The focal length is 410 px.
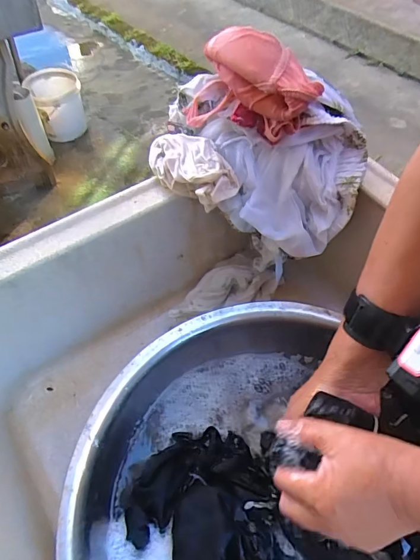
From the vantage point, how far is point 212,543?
1.278 ft

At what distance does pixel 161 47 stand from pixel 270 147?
217.0 centimetres

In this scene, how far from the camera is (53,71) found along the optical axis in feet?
5.47

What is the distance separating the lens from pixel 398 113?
83.19 inches

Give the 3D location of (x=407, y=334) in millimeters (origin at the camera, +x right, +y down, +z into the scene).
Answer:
(159, 44, 327)

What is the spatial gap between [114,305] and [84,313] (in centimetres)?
4.2

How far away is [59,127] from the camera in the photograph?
5.449 ft

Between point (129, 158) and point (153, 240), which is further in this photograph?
point (129, 158)

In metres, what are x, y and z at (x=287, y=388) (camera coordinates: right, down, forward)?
(0.099, 0.138, 0.520)

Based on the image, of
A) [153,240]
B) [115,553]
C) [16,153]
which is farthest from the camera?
[16,153]

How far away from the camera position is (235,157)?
1.473 feet

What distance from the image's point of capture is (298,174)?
449 mm

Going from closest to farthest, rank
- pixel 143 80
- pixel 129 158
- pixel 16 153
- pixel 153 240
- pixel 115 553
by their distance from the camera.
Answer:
pixel 115 553
pixel 153 240
pixel 16 153
pixel 129 158
pixel 143 80

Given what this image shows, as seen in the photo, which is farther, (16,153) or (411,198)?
(16,153)

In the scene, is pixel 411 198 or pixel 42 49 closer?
pixel 411 198

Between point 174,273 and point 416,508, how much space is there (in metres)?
0.38

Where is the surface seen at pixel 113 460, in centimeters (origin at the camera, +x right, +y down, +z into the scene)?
(-10.9, 20.4, 45.8)

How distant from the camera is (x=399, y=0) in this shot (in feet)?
7.37

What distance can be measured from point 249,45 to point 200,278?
304mm

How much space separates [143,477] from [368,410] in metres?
0.25

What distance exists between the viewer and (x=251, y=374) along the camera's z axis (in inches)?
20.57

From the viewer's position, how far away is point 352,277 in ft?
1.99

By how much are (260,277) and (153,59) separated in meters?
2.14
